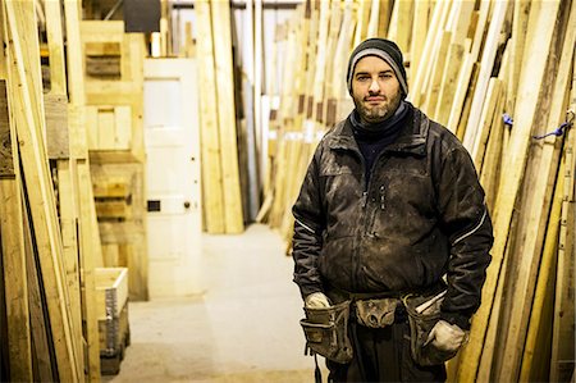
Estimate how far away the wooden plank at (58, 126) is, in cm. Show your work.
Edges: (55, 94), (60, 159)
Real size: about 30.2 cm
Size in pixels = sqrt((60 - 55)^2 + (159 - 94)^2) = 65 px
Focal length: about 670 px
Depth = focal length * real size / size in pixels = 670 * 30.2 / 65 = 311.3 cm
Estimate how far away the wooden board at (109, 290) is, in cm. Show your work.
Edges: (109, 267), (109, 319)
Real size: about 30.8 cm
Size in pixels = 319 - 267 = 52 px
Depth = focal length * real size / size in pixels = 670 * 30.8 / 52 = 396.8 cm
